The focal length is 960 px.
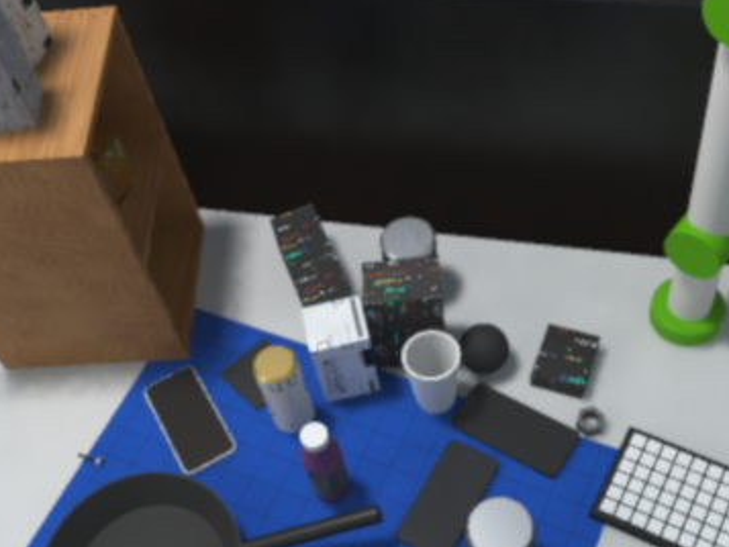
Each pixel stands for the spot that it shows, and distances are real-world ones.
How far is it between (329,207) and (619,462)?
660 millimetres

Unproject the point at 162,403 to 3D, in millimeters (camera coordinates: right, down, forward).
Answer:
(-267, 172, 1272)

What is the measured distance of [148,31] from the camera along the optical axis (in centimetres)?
135.7

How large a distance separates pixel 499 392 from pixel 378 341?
168 millimetres

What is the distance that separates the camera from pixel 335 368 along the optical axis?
3.908 ft

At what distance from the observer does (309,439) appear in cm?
106.4

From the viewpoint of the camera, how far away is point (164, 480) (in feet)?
3.843

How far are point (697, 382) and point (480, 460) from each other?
29.8 centimetres

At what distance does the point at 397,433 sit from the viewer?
1.212 m

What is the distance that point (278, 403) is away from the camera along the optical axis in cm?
116.4

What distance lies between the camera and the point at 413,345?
1.179 m

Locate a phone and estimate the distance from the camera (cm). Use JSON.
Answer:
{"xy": [515, 429], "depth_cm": 118.6}

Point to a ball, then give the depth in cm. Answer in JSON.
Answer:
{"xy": [484, 347], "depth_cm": 120.2}

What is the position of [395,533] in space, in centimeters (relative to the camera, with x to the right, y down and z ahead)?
(3.6, 31.2, 113.2)

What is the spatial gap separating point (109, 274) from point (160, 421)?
214 mm

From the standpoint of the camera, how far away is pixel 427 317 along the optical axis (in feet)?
3.868
